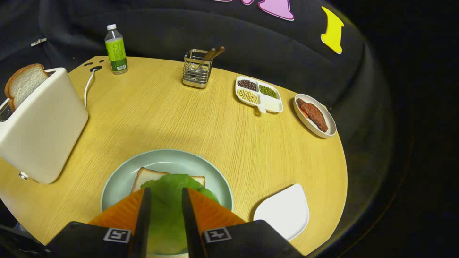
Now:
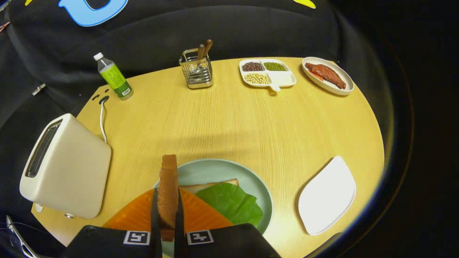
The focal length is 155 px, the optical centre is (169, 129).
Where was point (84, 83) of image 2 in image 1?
[82, 49]
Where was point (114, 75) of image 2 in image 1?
[118, 49]
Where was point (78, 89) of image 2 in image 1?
[74, 52]
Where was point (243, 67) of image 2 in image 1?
[239, 82]
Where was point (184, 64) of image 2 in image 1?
[187, 61]
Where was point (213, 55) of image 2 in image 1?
[216, 63]
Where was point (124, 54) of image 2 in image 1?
[135, 33]
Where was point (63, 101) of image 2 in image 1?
[55, 59]
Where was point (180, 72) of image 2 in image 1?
[180, 66]
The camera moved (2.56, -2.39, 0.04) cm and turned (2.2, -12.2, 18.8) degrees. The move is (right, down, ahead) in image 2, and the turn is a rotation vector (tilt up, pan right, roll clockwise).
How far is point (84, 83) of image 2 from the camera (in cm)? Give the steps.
Same point in image 1: (82, 49)
Lens distortion: too large to triangulate
Estimated depth: about 78.8 cm
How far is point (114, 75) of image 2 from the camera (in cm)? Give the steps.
Same point in image 1: (118, 49)
Lens distortion: too large to triangulate
Estimated depth: about 48.8 cm
